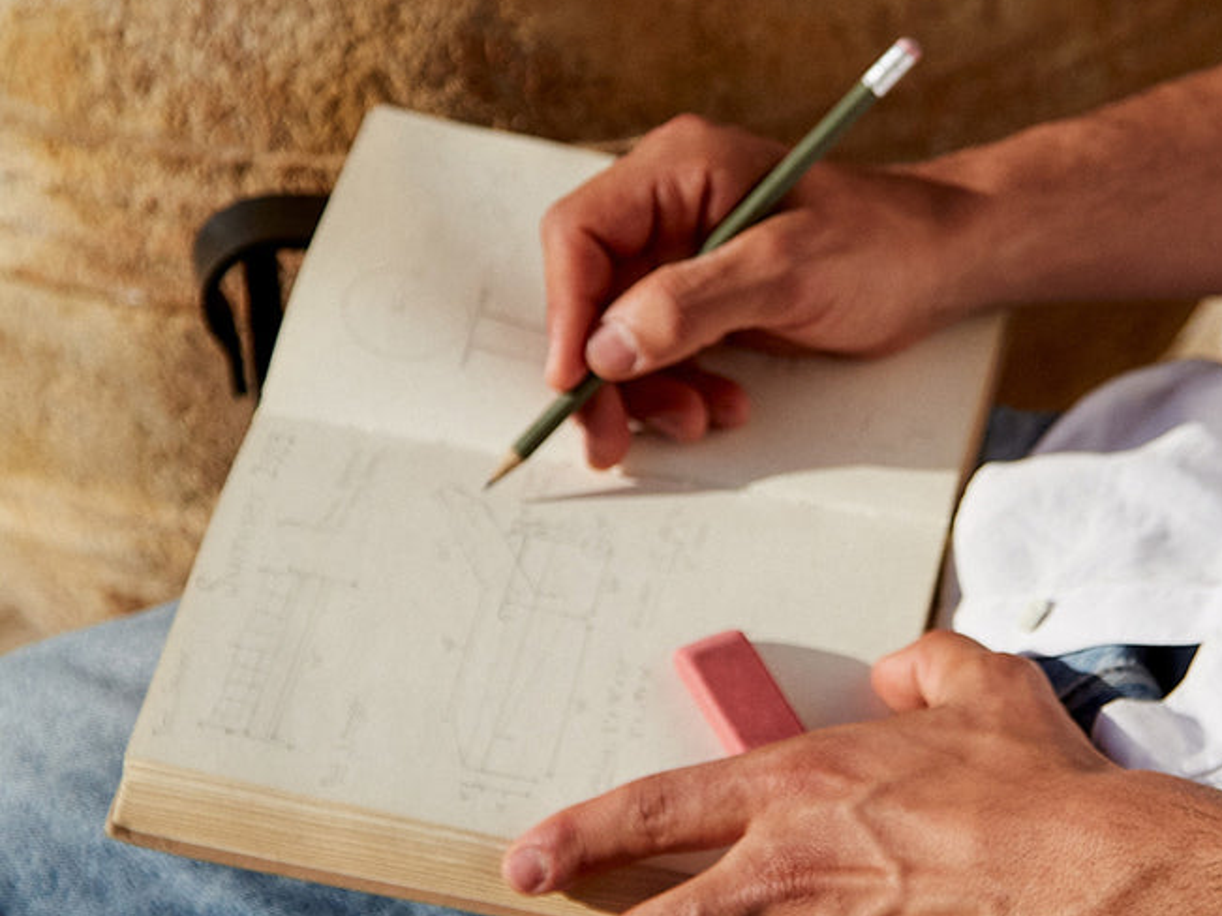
<question>How much is the width of the pencil at 744,220?</question>
<answer>roughly 7 mm</answer>
<question>wondering how long the pencil at 744,220 is</question>
<answer>roughly 179 mm</answer>
<question>Let's figure out how wide the pink eraser at 736,691 is.</question>
<answer>roughly 21 mm</answer>
<question>Wider than 100 mm? I mean the open notebook.</question>
<answer>yes</answer>
<question>I need the actual distance from the pencil at 744,220 to the open notebook at 530,582, not the on-screen one.</question>
<answer>roughly 129 mm</answer>
